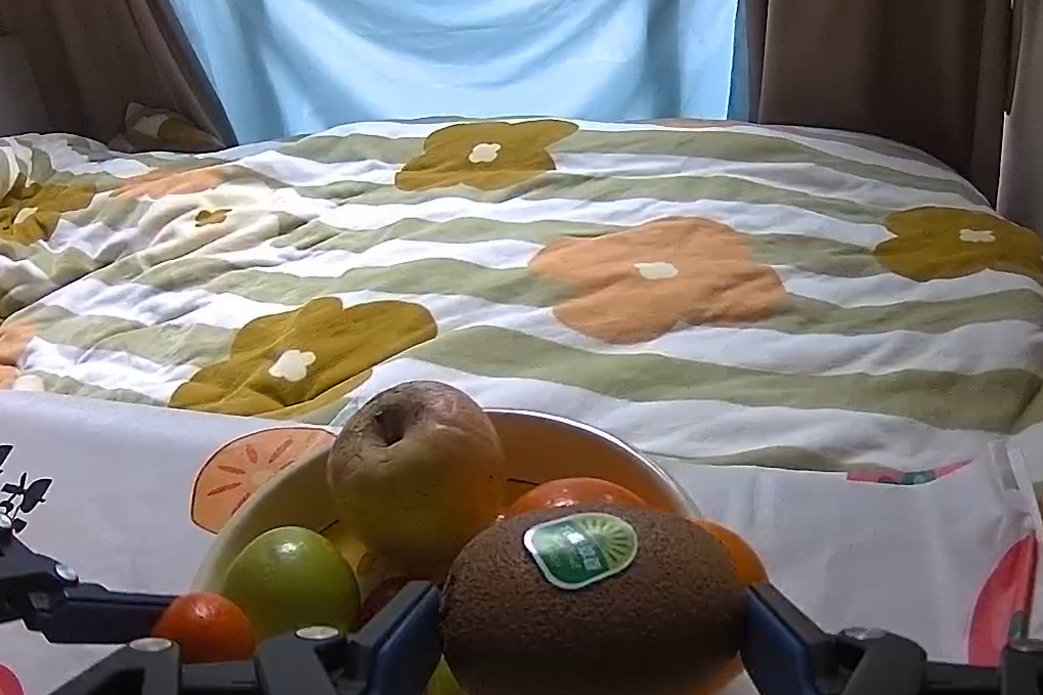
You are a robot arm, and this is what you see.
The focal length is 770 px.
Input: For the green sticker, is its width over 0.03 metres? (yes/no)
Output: No.
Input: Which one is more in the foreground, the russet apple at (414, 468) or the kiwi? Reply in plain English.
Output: The kiwi is closer.
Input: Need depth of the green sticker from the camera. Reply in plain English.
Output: Depth: 0.127 metres.
